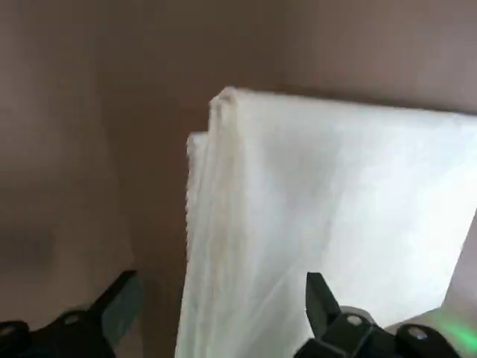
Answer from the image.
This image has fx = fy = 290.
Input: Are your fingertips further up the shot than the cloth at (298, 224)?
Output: no
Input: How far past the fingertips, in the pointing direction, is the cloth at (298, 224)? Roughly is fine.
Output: 6 cm
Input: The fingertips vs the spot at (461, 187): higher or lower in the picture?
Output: lower
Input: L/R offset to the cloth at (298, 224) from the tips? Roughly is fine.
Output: 5 cm to the right
